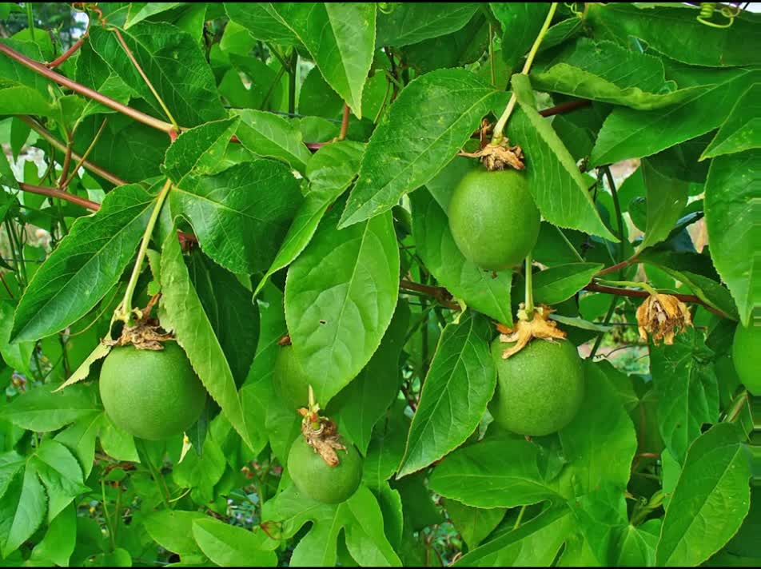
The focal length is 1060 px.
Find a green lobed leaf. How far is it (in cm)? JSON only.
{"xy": [197, 334], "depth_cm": 48.4}
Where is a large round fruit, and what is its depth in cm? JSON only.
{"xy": [151, 391], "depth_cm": 50.0}
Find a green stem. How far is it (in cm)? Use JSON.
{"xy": [141, 256], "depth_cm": 50.7}
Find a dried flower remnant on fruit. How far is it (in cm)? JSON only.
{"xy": [529, 329], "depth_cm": 51.3}
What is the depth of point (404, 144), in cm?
45.8
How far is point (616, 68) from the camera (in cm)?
48.4
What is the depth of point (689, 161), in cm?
52.3
